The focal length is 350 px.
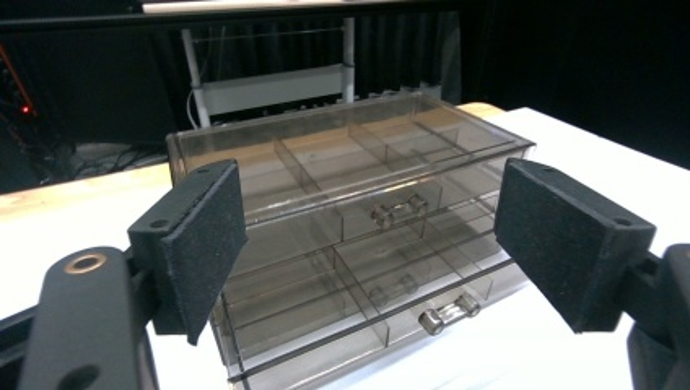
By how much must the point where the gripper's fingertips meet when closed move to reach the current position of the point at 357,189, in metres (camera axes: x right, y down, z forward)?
(-0.003, -0.005, 0.088)

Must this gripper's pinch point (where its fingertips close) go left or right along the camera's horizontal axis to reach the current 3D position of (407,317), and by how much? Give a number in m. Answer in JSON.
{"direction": "right", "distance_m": 0.022}

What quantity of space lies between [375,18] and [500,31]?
1141mm

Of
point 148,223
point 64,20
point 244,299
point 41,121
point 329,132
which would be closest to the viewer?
point 148,223

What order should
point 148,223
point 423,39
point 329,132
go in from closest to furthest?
1. point 148,223
2. point 329,132
3. point 423,39

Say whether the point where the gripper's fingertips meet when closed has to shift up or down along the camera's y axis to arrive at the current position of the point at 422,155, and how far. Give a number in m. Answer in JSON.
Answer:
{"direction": "up", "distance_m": 0.033}

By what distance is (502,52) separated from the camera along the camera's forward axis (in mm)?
1482

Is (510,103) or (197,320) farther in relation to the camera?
(510,103)

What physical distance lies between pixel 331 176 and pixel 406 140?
0.279 ft

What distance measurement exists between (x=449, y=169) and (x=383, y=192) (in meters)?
0.050

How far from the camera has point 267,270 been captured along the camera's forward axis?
0.634ft

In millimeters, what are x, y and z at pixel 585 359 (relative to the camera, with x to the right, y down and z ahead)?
(152, 104, 221)

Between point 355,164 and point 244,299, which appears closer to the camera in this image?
point 244,299

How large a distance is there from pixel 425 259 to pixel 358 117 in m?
0.142

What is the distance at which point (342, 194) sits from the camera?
0.195 m

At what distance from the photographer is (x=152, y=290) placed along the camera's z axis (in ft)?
0.230

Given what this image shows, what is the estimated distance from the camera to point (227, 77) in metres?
1.952

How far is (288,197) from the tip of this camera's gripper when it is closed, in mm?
120

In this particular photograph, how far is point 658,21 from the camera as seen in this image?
0.921 m

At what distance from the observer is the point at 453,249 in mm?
264

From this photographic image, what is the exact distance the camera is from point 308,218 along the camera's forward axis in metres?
0.190

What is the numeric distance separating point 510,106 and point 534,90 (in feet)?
0.480

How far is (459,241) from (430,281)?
3.9cm

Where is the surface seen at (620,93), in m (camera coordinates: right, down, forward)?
(0.816, -0.303, 1.037)

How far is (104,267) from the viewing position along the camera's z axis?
0.214 ft

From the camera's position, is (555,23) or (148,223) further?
(555,23)

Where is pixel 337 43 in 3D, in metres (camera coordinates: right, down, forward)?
(-0.045, -0.943, 2.177)
